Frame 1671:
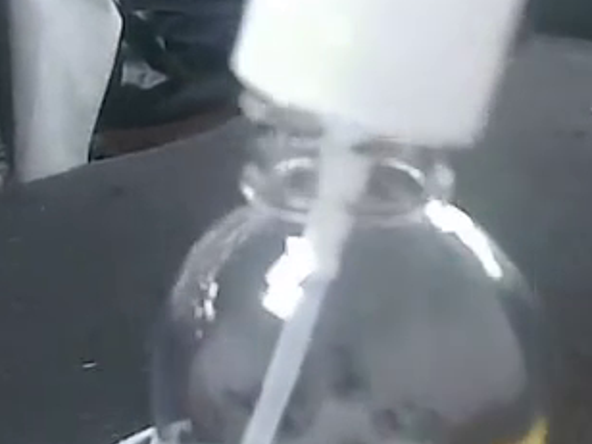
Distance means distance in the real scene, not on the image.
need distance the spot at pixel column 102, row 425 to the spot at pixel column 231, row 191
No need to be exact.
About 170 mm

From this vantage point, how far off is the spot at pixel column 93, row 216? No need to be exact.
About 361 mm

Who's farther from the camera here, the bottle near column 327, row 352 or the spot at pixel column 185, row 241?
The spot at pixel column 185, row 241

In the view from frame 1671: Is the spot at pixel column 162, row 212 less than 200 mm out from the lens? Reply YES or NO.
NO

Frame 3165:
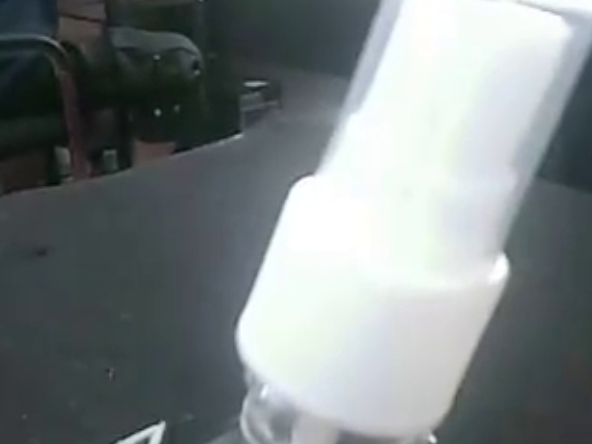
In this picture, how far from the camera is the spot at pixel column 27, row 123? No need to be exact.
About 2011 mm

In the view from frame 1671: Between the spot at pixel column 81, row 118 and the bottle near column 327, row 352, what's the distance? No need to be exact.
About 1632 mm

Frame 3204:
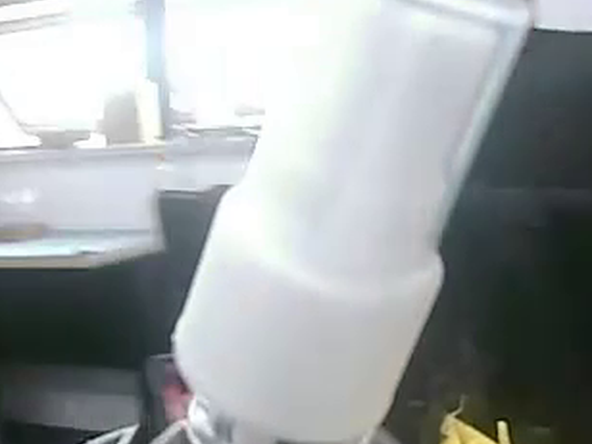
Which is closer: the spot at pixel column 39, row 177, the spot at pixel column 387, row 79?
The spot at pixel column 387, row 79

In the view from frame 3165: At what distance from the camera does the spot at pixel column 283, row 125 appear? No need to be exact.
About 602 mm

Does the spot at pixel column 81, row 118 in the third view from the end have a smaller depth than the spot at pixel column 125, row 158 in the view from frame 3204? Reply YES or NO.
YES

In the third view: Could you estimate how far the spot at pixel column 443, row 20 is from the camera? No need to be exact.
About 80 mm

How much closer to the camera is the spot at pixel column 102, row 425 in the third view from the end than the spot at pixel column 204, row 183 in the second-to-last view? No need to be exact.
262 mm

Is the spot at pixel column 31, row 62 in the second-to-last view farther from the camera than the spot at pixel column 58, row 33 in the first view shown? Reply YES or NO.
YES

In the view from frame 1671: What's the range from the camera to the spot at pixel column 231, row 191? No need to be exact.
About 384 mm

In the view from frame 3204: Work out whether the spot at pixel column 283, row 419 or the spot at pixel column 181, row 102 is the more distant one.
The spot at pixel column 181, row 102

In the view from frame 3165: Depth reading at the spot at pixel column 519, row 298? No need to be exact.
About 364 mm

